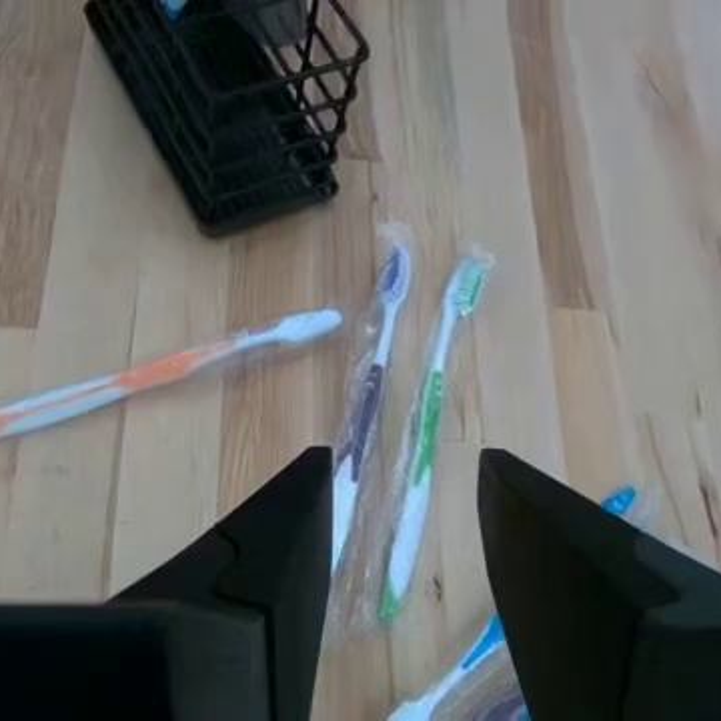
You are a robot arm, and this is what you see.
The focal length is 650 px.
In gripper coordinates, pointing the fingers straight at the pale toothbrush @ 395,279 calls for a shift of 0.6 inches right and 0.9 inches down.
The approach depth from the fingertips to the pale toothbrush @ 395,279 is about 9.4 inches.
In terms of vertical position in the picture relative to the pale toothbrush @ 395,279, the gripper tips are further down.
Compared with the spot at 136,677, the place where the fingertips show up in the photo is higher.
